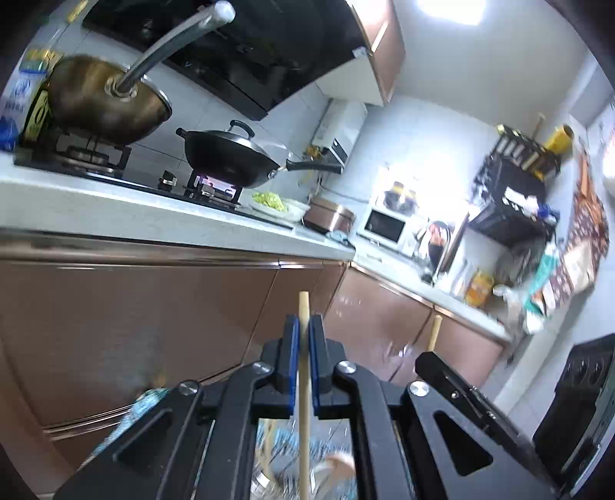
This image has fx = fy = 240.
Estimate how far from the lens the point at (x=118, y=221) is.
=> About 19.5 cm.
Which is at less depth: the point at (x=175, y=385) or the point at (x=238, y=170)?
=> The point at (x=175, y=385).
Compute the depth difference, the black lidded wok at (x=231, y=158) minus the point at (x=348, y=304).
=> About -53.2 cm.
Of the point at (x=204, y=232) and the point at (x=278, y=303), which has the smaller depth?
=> The point at (x=204, y=232).
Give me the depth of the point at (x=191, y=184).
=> About 57.7 cm.
